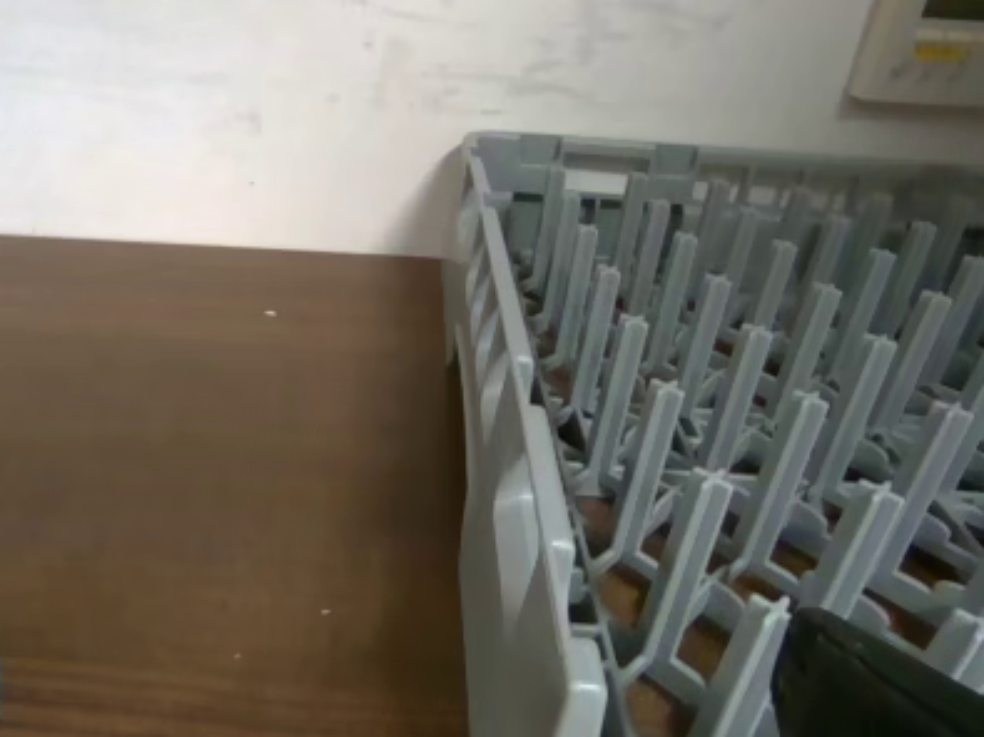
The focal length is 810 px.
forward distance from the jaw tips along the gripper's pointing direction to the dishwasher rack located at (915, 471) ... 18.7 centimeters
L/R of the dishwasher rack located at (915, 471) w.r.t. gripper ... Right
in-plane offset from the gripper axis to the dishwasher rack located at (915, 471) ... Right 20.4 centimeters / down 9.8 centimeters
